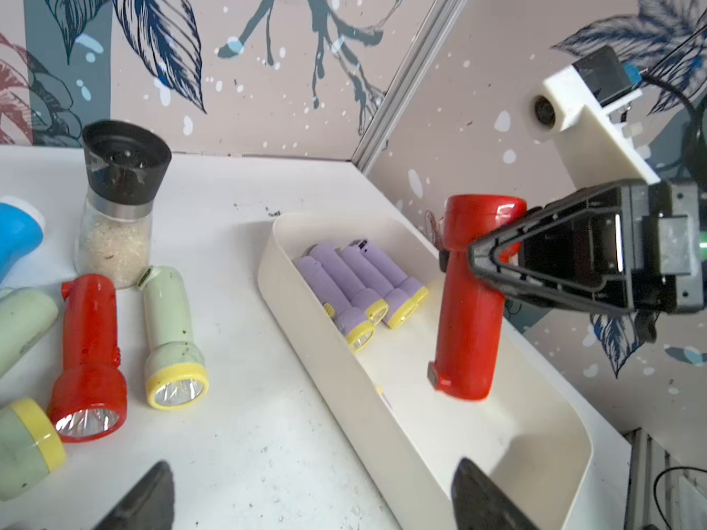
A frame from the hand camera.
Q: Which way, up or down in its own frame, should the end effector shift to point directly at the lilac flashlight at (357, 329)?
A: down
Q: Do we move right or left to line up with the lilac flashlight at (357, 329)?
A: right
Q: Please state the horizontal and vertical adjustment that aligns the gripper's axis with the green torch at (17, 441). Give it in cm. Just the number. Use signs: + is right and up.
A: -16.0, -7.5
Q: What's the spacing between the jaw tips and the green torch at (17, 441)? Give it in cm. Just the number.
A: 19.0
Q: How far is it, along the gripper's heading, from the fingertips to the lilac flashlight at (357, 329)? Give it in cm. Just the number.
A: 24.9
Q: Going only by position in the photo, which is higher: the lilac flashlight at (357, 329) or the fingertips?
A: the lilac flashlight at (357, 329)
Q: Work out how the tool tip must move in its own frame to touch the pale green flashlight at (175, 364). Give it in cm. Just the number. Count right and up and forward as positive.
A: -10.1, -8.7, 14.3
